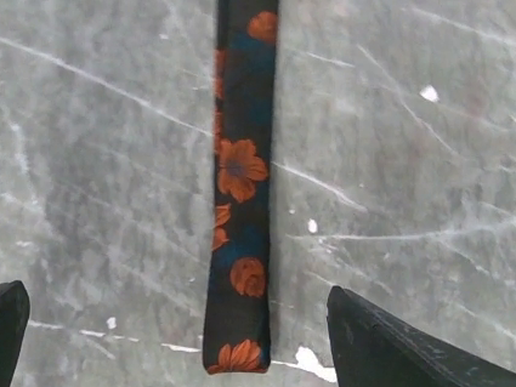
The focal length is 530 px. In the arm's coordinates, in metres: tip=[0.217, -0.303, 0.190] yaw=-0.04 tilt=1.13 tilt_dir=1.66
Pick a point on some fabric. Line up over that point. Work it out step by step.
Fabric: pixel (234, 347)
Where the gripper would land: (255, 324)
Gap right in the image: about -0.011 m
Gap up in the image: about -0.012 m
Image right, in the arm's axes = (cos(yaw), sin(yaw)) = (cos(-0.04), sin(-0.04)) = (0.999, -0.040)
Image up, in the arm's axes = (-sin(yaw), cos(yaw)) = (0.040, 0.999)
Move = gap right * image right + gap up * image up = -0.011 * (0.999, -0.040) + (-0.012) * (0.040, 0.999) = (-0.011, -0.012) m
Goal = tip + move = (0.217, -0.303) + (-0.011, -0.012) = (0.206, -0.315) m
Distance to move = sqrt((-0.011)^2 + (-0.012)^2) = 0.016 m
Lined up to begin with (within 0.02 m)? 0.016 < 0.02, so yes
